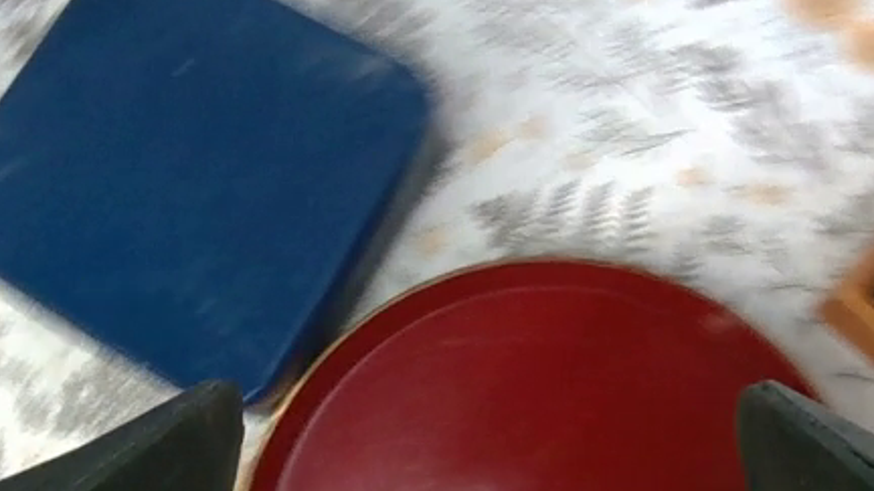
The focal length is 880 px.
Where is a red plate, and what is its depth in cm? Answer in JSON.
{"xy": [500, 447], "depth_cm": 43.1}
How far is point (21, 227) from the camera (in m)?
0.395
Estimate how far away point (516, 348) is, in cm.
44.0
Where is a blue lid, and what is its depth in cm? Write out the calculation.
Location: (172, 190)
Edge pixels: (25, 67), (360, 267)
Apparent size = sqrt((360 - 25)^2 + (267 - 67)^2) = 390 px
Real size ≈ 18.8 cm
Depth = focal length * real size / apparent size = 880 * 18.8 / 390 = 42.4 cm
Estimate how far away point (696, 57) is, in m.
0.471
